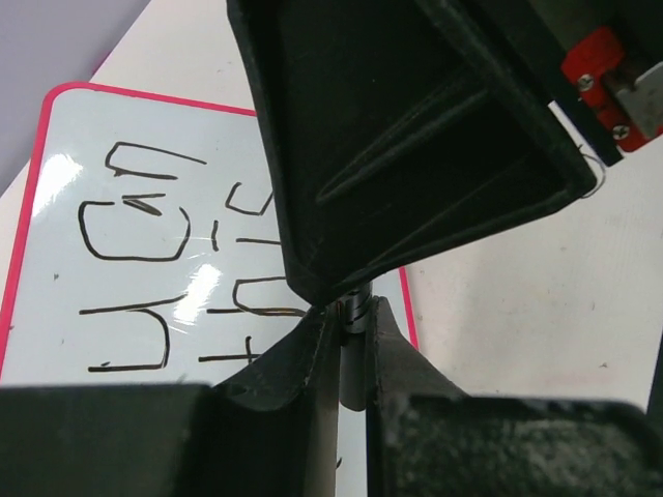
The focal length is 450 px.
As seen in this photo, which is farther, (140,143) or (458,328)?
(458,328)

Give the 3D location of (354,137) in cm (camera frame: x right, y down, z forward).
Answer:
(0.5, -2.2, 8.8)

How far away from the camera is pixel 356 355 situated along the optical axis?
0.417 feet

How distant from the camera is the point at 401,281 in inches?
15.01

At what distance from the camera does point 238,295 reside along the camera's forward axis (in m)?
0.331

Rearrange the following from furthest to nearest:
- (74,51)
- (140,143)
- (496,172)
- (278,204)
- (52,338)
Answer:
(74,51), (140,143), (52,338), (278,204), (496,172)

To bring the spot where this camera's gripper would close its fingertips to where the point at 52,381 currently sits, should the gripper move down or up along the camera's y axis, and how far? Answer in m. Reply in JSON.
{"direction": "down", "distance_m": 0.059}

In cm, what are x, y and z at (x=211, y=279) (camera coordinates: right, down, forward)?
(-8.5, 2.2, 32.9)

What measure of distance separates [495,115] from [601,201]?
1.310 ft

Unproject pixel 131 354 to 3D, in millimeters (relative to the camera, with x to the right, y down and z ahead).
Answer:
(-126, 67, 292)

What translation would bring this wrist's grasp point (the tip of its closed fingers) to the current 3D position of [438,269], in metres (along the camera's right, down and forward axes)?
(0.092, 0.001, 0.261)

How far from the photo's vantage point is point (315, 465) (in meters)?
0.078

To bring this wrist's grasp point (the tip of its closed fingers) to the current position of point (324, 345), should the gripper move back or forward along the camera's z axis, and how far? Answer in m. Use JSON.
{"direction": "back", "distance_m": 0.049}

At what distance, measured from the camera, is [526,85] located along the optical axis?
0.063 meters

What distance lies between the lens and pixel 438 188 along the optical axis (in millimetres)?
89

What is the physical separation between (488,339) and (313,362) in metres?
0.324

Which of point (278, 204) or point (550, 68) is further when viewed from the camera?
point (278, 204)

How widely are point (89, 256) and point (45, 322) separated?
0.049m

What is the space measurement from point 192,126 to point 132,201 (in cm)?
8.4

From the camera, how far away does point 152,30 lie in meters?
0.623

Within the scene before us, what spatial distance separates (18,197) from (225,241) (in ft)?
1.186

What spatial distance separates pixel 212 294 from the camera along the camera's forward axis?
1.066 feet

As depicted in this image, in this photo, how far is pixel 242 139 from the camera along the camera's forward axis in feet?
1.277

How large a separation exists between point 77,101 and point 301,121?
1.097 feet

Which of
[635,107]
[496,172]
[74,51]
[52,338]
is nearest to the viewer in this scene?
[635,107]

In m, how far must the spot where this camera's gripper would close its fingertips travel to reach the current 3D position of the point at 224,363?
0.187

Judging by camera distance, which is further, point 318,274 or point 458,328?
point 458,328
